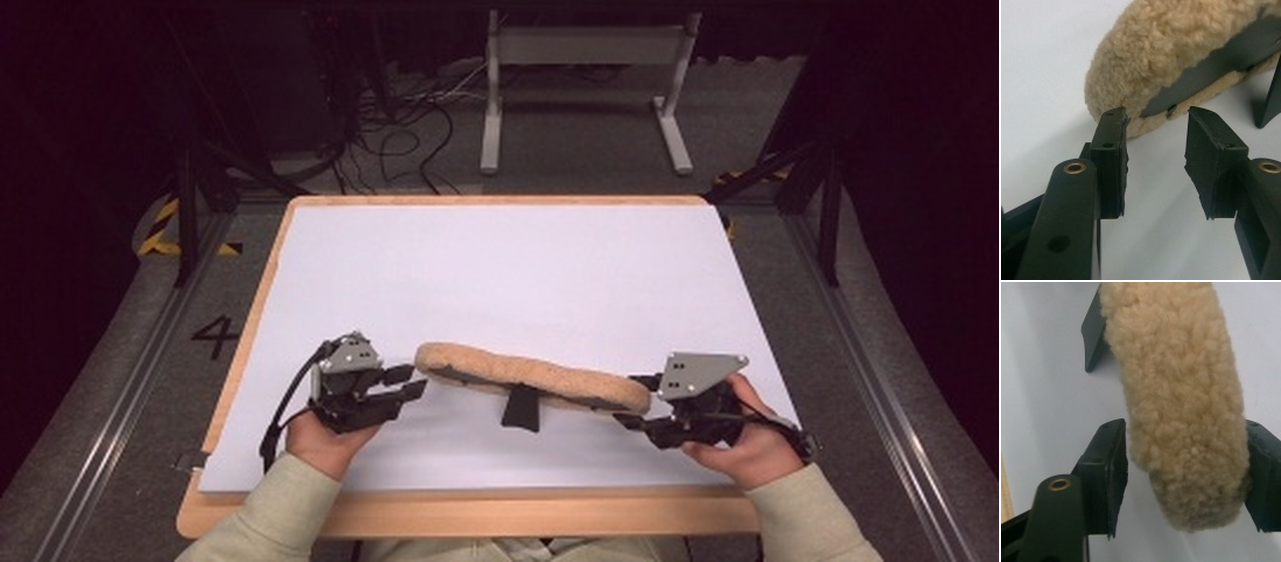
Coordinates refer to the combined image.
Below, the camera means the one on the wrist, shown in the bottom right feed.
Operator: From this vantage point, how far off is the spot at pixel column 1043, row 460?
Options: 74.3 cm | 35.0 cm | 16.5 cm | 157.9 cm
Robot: 16.5 cm
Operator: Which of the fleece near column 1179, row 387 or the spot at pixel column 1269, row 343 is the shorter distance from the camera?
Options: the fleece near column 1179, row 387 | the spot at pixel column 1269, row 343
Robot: the fleece near column 1179, row 387
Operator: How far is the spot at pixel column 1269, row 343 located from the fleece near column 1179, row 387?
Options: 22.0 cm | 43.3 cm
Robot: 22.0 cm
